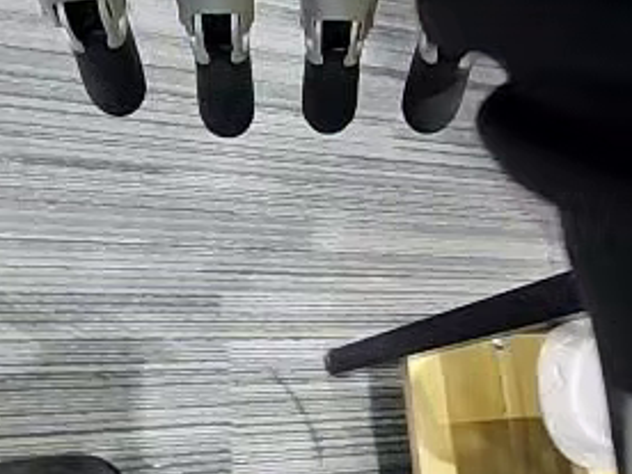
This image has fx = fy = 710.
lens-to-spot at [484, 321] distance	48 cm
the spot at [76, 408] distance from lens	59 cm
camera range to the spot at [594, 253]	6 cm
